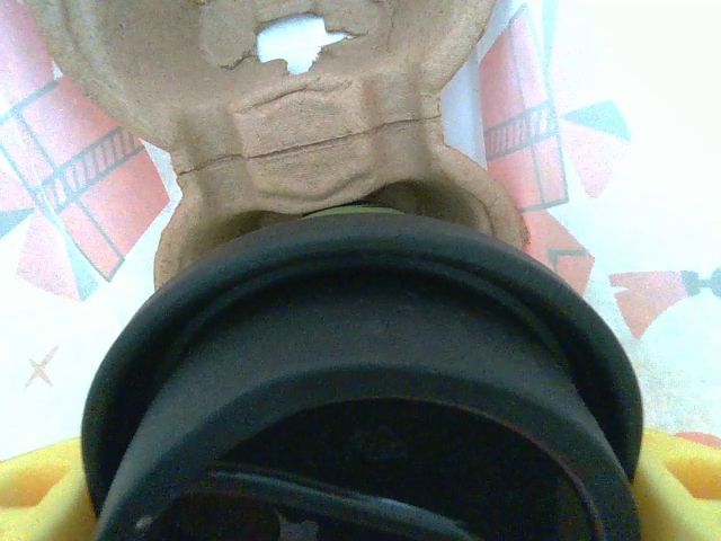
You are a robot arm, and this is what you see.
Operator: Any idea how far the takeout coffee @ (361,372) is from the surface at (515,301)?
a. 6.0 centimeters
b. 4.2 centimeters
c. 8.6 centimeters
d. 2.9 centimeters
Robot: d
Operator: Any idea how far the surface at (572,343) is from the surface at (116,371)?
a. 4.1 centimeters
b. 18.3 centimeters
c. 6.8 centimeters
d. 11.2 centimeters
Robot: c
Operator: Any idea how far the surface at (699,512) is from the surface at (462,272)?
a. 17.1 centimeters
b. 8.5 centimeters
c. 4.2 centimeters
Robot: c
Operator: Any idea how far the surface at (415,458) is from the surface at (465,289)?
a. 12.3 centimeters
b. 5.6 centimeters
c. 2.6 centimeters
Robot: c
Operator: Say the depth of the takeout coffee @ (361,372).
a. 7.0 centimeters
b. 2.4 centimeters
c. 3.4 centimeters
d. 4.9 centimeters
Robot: d
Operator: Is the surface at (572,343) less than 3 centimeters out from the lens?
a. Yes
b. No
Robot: b
